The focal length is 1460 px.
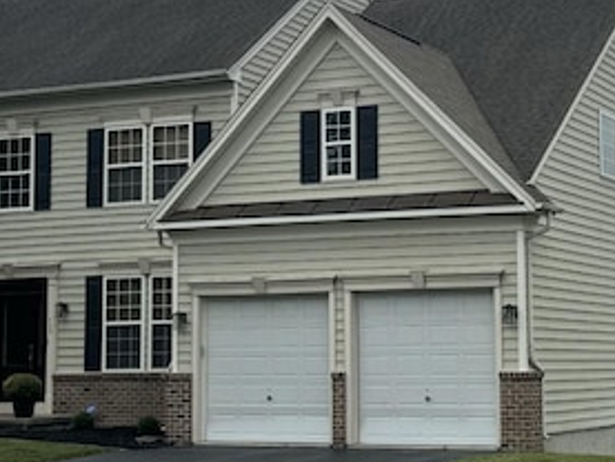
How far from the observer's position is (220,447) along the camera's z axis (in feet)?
80.0

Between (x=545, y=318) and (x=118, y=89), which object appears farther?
(x=118, y=89)

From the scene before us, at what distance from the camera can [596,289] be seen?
25.7m

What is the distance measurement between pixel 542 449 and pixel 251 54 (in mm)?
10375

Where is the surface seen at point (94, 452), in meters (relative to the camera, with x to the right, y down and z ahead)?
(-3.44, 3.56, 23.92)

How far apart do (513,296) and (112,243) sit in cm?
972

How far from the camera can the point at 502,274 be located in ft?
73.6

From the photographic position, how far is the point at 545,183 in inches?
929

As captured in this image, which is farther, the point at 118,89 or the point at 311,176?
the point at 118,89

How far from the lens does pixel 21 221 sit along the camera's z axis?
98.8 feet

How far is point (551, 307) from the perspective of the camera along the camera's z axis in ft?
77.0

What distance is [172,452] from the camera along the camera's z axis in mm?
23947

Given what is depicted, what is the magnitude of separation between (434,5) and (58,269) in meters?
9.51

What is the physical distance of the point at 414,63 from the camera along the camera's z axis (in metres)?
25.0

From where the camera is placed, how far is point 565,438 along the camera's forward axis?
2413 cm

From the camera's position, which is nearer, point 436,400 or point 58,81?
point 436,400

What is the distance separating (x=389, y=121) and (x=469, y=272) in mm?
2966

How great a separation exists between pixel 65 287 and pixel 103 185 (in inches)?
85.8

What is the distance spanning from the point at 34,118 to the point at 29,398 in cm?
587

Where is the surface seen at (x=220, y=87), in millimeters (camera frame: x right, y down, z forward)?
(-1676, -2775, 28321)

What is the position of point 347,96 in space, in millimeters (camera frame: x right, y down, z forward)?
(665, -2234, 24252)
